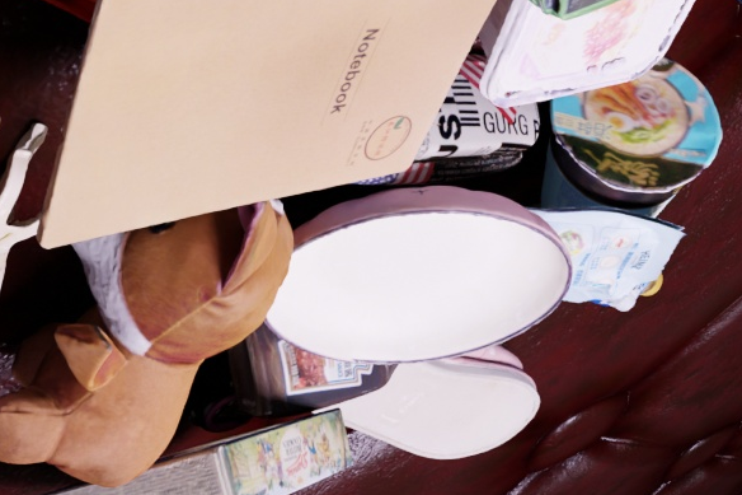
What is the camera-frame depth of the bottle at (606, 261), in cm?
94.6
